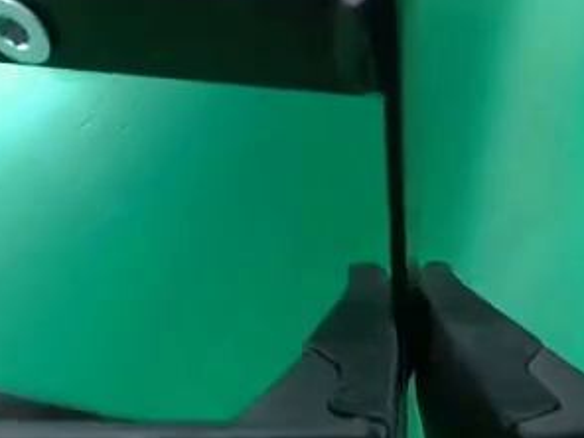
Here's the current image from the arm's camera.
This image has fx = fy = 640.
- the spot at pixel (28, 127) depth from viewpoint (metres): 0.288
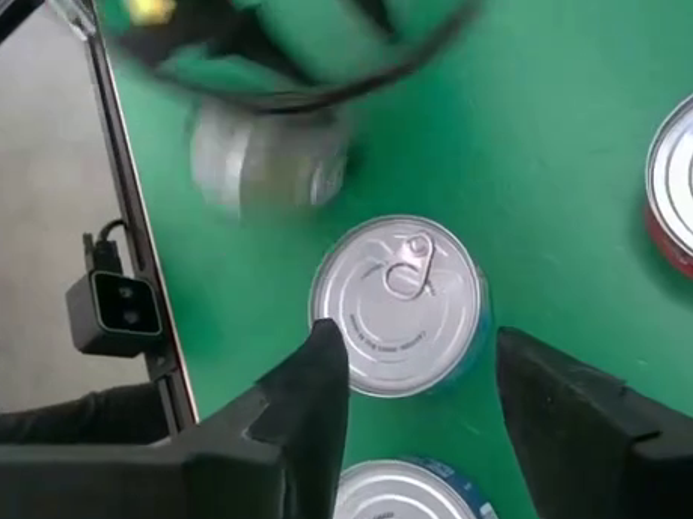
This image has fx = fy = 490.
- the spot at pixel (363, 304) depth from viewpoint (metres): 0.234
